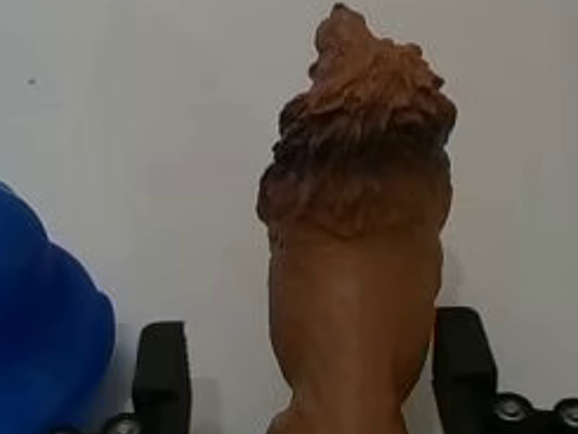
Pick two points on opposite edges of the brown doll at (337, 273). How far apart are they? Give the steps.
Real span ≈ 3.1 cm
Edge pixels: (270, 265), (439, 285)
Apparent span = sqrt((439 - 270)^2 + (285 - 265)^2) = 170 px
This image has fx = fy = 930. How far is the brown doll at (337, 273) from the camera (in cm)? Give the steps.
Distance = focal length * real span / apparent span = 930 * 3.1 / 170 = 17.0 cm
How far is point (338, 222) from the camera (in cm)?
16.3
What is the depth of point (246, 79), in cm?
24.4
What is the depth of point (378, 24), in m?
0.258
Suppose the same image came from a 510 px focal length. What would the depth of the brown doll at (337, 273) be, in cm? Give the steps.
Distance = focal length * real span / apparent span = 510 * 3.1 / 170 = 9.3 cm
